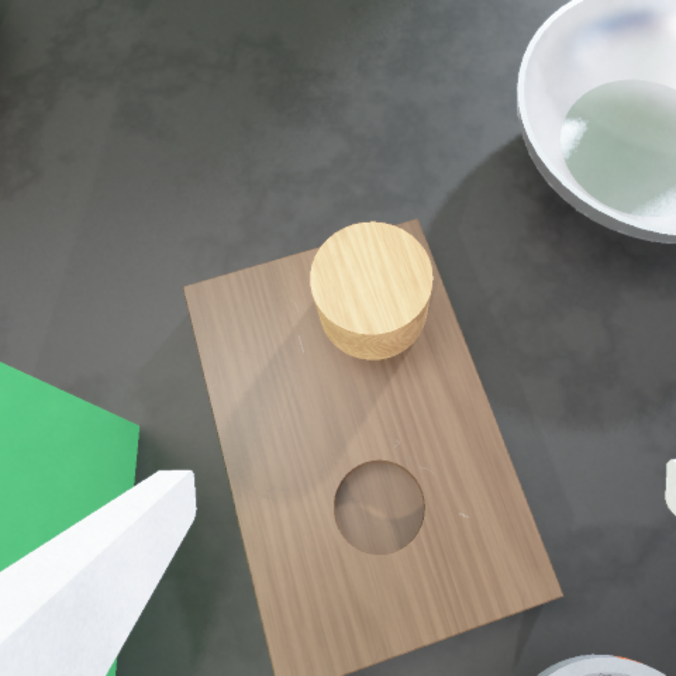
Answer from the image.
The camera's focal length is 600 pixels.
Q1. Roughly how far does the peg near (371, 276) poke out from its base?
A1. 29 millimetres

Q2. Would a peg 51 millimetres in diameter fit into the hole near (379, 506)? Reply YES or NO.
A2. NO

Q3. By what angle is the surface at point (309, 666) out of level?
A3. 0°

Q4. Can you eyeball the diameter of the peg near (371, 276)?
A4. 41 millimetres

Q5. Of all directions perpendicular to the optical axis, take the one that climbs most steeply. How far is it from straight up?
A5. 71°

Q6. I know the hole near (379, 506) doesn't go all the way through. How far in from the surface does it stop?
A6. 8 millimetres

